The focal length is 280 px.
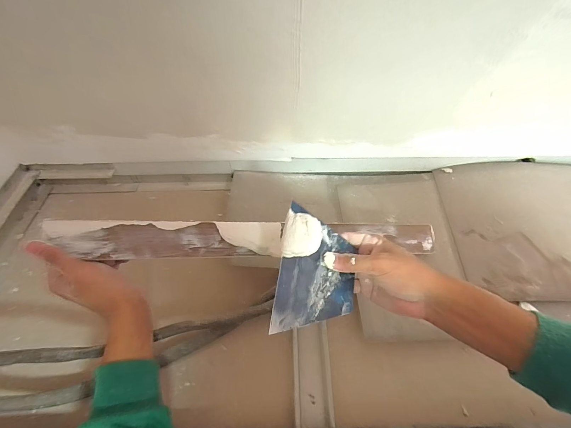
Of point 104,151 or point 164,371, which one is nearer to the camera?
point 164,371

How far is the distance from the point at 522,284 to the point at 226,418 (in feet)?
1.546

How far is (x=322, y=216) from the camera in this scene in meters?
0.535

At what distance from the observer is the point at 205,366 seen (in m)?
0.411

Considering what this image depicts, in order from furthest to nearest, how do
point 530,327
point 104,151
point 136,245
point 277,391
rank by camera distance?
point 104,151
point 277,391
point 136,245
point 530,327

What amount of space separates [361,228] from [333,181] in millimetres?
172

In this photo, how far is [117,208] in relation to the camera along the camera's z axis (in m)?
0.590

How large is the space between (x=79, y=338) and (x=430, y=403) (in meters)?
0.538

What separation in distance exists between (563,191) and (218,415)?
67.6 centimetres

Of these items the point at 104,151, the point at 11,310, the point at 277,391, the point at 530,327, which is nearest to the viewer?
the point at 530,327

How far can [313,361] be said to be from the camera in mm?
413

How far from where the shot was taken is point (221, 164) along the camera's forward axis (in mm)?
586

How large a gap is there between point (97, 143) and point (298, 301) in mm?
474

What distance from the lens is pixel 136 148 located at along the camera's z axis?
0.548 m

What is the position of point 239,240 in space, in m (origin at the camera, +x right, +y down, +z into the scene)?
(-0.064, 0.037, 0.391)

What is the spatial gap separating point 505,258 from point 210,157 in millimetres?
546

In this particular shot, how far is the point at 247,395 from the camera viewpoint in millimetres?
398

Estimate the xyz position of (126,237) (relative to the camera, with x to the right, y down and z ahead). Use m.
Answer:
(-0.201, 0.029, 0.359)

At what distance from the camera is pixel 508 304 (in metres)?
0.286

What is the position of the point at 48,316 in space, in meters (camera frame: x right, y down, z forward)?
(-0.385, 0.166, 0.461)

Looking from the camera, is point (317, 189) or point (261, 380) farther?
point (317, 189)

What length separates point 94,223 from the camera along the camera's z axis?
0.351m

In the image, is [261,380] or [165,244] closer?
[165,244]
